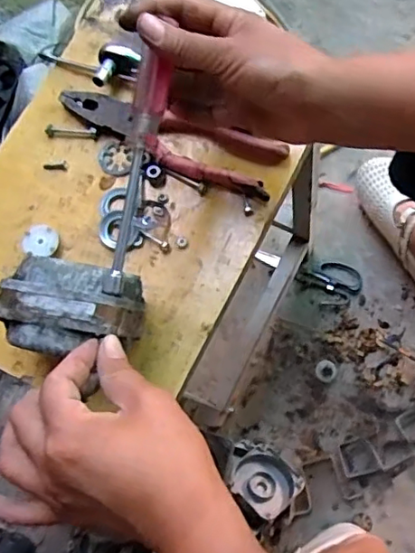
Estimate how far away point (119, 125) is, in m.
0.465
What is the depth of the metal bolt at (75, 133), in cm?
48.1
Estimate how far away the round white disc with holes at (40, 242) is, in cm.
45.3
